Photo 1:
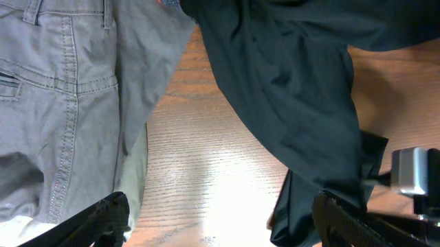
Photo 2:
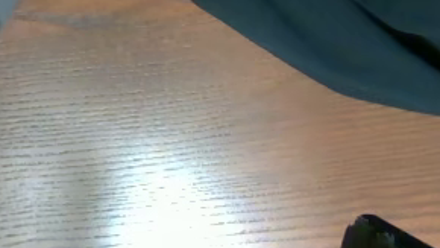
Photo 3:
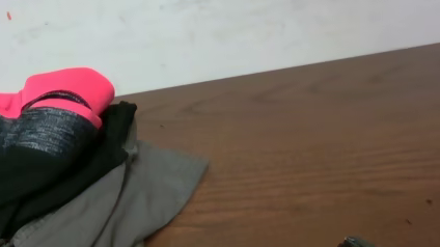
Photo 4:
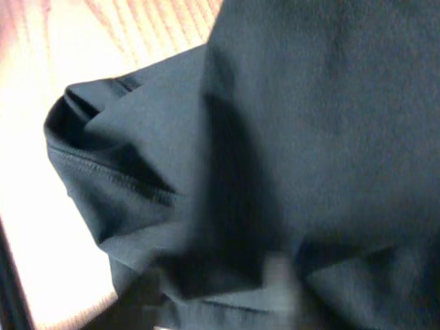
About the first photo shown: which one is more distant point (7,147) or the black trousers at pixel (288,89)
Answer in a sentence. Comparing point (7,147) with the black trousers at pixel (288,89), the object at greater depth is the black trousers at pixel (288,89).
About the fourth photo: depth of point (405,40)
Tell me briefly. Along the camera's viewing axis, point (405,40) is 3.5 inches out.
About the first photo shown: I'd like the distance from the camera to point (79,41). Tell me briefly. The z-distance from the camera to point (79,41) is 7.4 inches.
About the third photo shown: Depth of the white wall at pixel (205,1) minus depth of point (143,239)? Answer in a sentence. The camera's distance to the white wall at pixel (205,1) is greater than its distance to point (143,239) by 10.6 inches.
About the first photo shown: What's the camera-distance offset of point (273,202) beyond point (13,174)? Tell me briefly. Relative to point (13,174), point (273,202) is further back by 5.4 inches.
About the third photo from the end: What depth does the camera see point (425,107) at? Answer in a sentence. Relative to the camera, point (425,107) sits at a depth of 13.7 inches.
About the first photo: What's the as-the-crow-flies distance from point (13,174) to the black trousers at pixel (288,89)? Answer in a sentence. Between point (13,174) and the black trousers at pixel (288,89), the distance is 11.9 inches.
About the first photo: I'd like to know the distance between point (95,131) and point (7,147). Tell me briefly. From point (95,131) to point (7,147) it is 3.1 inches.
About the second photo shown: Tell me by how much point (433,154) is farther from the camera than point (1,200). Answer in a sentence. Point (433,154) is more remote from the camera than point (1,200) by 2.8 inches.
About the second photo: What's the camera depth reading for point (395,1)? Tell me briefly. Point (395,1) is at a depth of 12.4 inches.
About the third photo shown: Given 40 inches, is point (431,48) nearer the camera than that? Yes
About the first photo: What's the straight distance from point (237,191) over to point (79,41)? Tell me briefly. Between point (237,191) and point (79,41), the distance is 10.3 inches.
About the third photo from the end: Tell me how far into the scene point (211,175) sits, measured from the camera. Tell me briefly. The z-distance from the camera to point (211,175) is 13.0 inches.
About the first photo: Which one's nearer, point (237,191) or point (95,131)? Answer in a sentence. Measured from the camera, the closer of point (237,191) and point (95,131) is point (95,131).
